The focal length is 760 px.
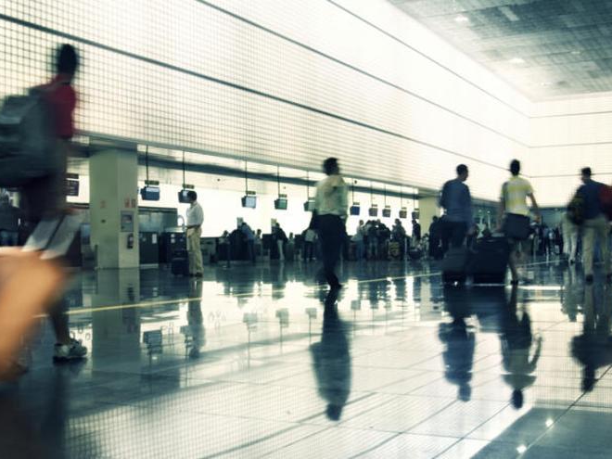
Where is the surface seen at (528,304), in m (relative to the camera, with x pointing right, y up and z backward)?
(2.16, -0.73, -7.43)

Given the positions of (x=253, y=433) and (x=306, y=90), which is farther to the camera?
(x=306, y=90)

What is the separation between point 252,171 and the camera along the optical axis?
2724 centimetres

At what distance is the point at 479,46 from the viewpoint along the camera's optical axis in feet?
108

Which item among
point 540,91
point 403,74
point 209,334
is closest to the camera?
point 209,334

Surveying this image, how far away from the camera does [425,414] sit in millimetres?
2859

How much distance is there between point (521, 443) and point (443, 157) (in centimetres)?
3188

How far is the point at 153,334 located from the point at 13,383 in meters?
1.90

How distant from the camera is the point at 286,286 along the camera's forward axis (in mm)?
11733

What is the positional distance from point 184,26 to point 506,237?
39.4 ft

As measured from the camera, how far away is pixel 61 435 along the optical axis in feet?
8.70

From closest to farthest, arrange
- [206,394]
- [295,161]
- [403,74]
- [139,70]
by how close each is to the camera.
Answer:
[206,394] < [139,70] < [295,161] < [403,74]

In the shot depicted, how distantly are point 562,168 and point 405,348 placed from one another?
138 ft

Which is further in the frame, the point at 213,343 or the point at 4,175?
the point at 213,343

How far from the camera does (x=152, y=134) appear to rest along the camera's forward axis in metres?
18.3

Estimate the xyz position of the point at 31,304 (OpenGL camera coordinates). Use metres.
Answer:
(-1.39, -0.38, -3.86)

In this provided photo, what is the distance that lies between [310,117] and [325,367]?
67.2ft

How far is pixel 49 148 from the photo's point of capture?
3885 mm

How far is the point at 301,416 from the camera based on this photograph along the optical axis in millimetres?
2883

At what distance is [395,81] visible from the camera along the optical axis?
1142 inches

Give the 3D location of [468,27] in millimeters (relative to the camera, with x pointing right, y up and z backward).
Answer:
(6402, 7952, -30001)

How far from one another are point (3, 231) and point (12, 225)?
16 cm

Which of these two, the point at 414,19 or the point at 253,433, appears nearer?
the point at 253,433
